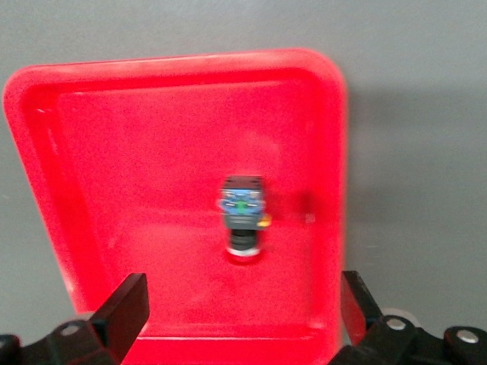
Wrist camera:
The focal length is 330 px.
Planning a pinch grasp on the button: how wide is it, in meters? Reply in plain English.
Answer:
0.036m or so.
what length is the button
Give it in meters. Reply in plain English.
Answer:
Approximately 0.073m.
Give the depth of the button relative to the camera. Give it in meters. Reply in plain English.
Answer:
Roughly 0.281m from the viewpoint.
